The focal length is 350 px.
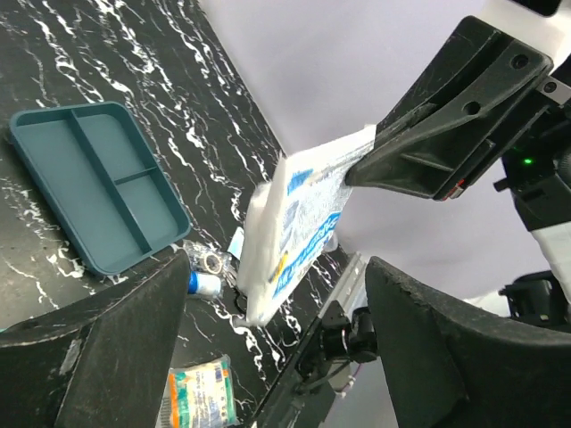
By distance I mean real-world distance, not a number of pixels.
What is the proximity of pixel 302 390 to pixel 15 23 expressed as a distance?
0.686 metres

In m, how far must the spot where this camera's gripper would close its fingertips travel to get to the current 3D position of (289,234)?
0.017

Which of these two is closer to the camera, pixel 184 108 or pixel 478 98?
pixel 478 98

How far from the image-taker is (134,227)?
461mm

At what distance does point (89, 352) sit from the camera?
0.072 metres

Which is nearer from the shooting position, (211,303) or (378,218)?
(211,303)

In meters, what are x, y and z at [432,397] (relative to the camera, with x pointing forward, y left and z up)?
(0.081, -0.036, -0.043)

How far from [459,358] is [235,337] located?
509 mm

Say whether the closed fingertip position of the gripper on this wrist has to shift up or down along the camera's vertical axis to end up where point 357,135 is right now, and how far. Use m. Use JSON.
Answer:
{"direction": "up", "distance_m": 0.060}

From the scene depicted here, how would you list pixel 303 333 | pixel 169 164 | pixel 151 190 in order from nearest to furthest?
pixel 151 190
pixel 169 164
pixel 303 333

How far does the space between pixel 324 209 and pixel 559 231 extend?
268mm

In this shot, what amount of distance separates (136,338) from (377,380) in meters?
0.813

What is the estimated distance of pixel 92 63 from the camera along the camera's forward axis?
1.691 feet

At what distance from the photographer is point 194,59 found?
27.13 inches

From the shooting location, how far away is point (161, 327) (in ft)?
0.375

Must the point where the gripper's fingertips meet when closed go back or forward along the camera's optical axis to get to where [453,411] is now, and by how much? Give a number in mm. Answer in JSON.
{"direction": "back", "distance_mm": 77}

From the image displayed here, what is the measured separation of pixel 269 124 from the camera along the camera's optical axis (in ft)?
2.674

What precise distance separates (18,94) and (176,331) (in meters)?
0.448

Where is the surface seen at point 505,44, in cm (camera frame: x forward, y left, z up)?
(19.8, -13.0, 9.9)

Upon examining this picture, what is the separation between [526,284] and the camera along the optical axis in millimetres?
467

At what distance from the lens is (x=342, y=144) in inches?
6.54

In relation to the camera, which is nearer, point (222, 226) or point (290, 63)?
point (222, 226)

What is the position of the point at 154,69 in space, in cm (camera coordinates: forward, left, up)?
(60.4, 21.6, 25.6)

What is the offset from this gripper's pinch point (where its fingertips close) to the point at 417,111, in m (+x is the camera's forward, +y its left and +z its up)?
(0.054, -0.082, 0.081)

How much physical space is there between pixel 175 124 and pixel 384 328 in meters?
0.559

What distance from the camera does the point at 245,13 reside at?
0.779 metres

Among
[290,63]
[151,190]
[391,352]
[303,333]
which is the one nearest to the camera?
[391,352]
